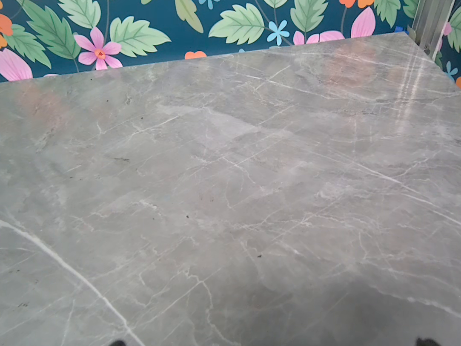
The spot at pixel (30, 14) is 0.06 m above the work surface.
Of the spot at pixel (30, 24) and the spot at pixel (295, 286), the spot at pixel (30, 24) is higher.
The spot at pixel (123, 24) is 0.04 m above the work surface.
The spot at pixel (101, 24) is 0.04 m above the work surface.
